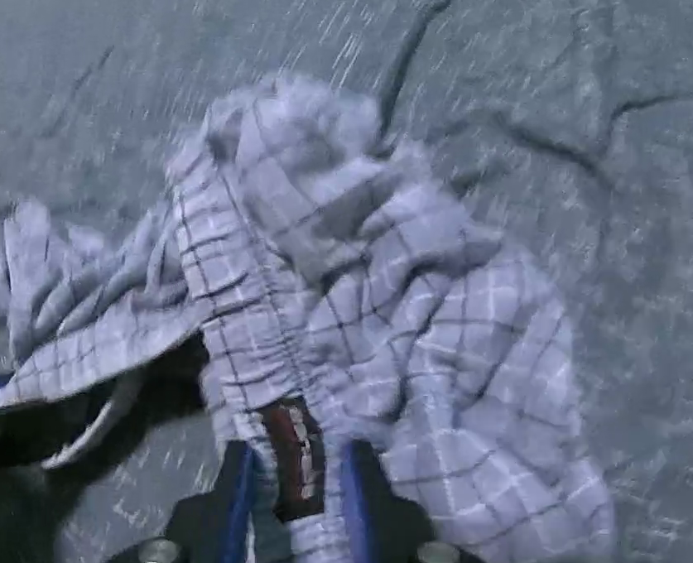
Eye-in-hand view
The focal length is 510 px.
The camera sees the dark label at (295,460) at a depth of 110mm.
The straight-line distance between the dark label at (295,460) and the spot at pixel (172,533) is 38mm.
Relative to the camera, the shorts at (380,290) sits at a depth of 119mm.
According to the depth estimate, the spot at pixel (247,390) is 116mm from the camera.
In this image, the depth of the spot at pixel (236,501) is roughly 88mm.
